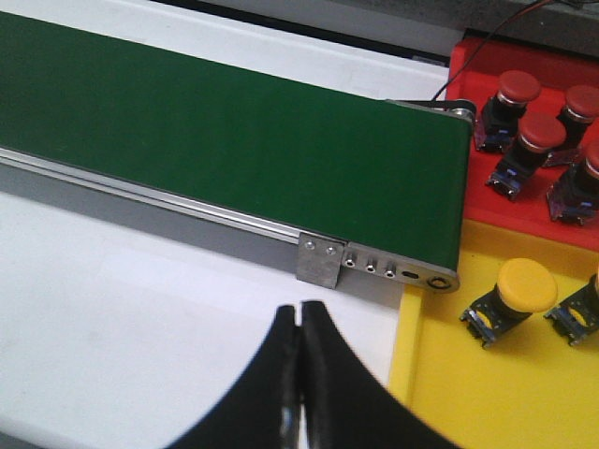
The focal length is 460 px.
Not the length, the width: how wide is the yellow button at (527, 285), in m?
About 0.037 metres

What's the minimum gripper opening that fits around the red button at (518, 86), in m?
About 0.035 metres

